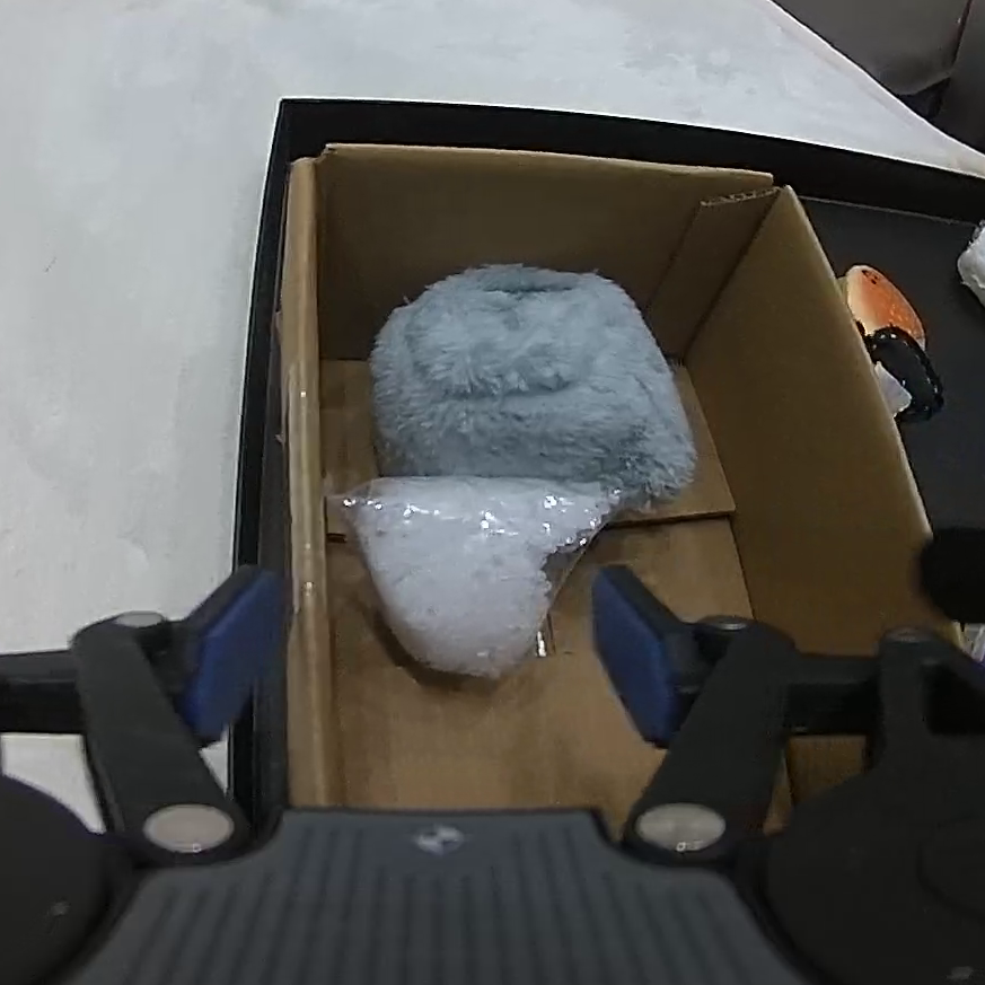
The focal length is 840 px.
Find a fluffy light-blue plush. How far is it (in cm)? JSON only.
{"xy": [504, 370], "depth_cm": 21.9}
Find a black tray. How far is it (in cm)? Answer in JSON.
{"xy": [899, 218], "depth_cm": 40.9}
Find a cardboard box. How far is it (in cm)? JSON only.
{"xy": [799, 528], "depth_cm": 24.5}
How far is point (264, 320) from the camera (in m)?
0.285
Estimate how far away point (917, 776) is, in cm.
5.8
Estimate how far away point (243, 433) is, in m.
0.254
